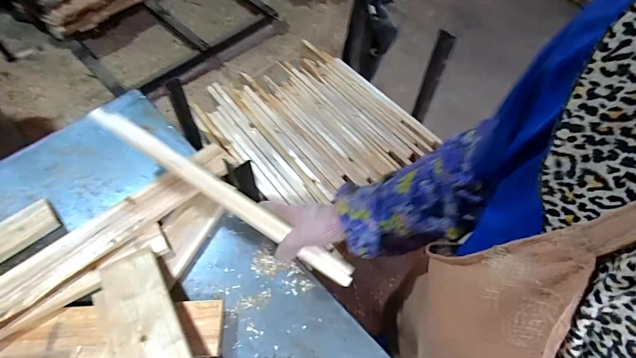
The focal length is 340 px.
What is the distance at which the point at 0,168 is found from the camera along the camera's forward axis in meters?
0.663

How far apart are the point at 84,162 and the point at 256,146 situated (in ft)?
1.181

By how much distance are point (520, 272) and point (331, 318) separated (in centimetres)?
40.6

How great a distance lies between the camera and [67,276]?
0.528m

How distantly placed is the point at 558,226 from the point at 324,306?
17.38 inches

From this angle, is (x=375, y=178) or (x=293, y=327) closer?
(x=293, y=327)

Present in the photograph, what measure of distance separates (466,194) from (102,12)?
6.620 feet

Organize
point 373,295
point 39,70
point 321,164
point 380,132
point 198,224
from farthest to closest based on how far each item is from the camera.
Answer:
1. point 39,70
2. point 373,295
3. point 380,132
4. point 321,164
5. point 198,224

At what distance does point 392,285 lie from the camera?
1.211m

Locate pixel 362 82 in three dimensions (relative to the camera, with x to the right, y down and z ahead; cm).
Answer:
(14.1, -31.0, 107.6)

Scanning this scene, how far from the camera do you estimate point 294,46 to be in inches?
77.91

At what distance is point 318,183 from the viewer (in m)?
0.797

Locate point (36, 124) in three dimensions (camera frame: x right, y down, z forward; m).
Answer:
(-1.241, -0.241, 1.481)

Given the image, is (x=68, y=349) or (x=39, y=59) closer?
(x=68, y=349)

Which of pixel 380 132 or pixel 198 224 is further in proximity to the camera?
pixel 380 132

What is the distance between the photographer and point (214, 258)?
605 mm

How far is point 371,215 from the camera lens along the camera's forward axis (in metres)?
0.472

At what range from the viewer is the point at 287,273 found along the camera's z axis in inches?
23.54

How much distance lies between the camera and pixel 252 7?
79.23 inches

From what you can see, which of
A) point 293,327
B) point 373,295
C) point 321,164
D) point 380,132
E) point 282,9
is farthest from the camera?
point 282,9

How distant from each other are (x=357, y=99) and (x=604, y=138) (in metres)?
0.902

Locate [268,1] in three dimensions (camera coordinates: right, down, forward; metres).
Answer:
(-0.340, -1.206, 2.290)

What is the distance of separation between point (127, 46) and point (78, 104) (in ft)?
1.548
